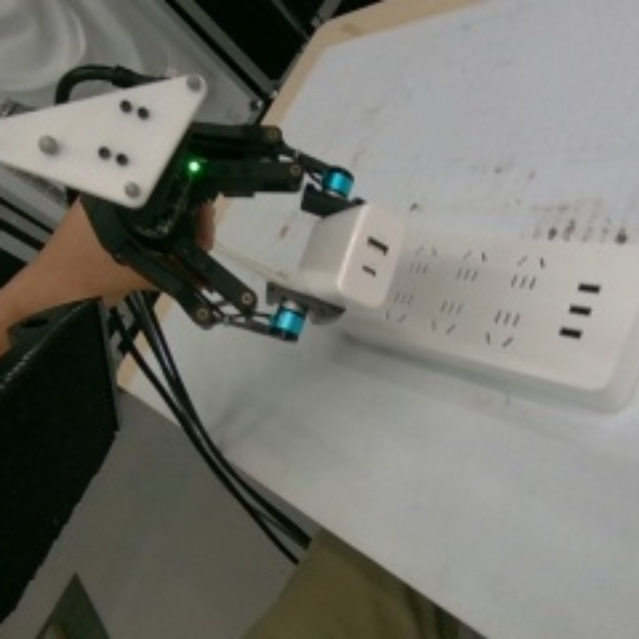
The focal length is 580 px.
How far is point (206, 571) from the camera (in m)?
1.380
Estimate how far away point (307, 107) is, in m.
0.709
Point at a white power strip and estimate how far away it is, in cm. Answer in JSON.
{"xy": [528, 312], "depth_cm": 33.4}
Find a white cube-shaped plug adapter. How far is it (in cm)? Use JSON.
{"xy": [352, 256], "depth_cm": 26.1}
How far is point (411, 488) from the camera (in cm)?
36.3
